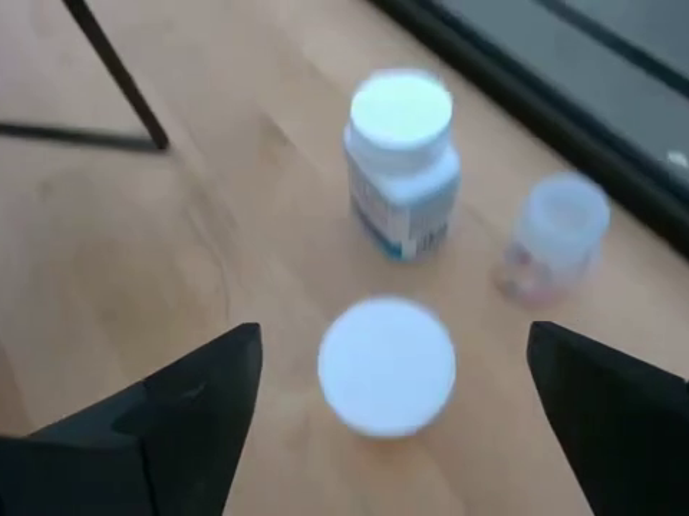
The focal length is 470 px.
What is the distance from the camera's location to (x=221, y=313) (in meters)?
0.234

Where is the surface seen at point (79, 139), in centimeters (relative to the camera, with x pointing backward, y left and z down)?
(-29.8, 17.1, -7.6)

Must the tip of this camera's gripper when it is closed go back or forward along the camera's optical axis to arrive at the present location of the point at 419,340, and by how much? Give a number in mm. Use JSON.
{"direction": "forward", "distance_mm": 42}

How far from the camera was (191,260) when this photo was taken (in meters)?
0.250

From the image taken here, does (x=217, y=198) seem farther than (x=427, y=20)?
No

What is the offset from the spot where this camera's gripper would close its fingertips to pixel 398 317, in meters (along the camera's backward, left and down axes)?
(-0.046, -0.006, 0.001)

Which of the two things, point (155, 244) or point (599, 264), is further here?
point (155, 244)

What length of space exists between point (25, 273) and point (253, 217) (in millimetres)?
130

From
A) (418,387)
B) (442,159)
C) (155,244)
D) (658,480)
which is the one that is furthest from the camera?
(155,244)

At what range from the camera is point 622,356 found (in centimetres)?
8.3

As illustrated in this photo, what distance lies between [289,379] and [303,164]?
12.6cm

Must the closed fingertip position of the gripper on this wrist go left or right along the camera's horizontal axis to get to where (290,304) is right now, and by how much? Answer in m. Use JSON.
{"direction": "left", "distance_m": 0.039}

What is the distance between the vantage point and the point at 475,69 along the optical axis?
0.280m

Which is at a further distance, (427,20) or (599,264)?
(427,20)

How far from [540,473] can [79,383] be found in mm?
214

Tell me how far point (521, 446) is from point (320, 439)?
8.6 cm

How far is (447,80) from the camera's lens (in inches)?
11.55

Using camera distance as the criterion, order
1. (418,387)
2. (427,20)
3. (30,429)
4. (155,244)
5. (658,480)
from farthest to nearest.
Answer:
1. (427,20)
2. (155,244)
3. (30,429)
4. (418,387)
5. (658,480)

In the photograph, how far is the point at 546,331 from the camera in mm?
98

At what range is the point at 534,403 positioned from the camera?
0.657 ft

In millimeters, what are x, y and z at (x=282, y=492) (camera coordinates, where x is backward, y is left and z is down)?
(-194, 26, 99)

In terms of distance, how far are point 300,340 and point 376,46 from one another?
20.9 cm

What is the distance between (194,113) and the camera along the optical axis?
0.301m

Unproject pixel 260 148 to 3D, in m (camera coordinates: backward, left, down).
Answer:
(-0.282, 0.051, -0.067)

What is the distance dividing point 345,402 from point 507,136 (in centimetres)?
19.3

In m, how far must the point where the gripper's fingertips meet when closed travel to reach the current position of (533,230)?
0.100

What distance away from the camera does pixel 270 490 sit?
0.195 meters
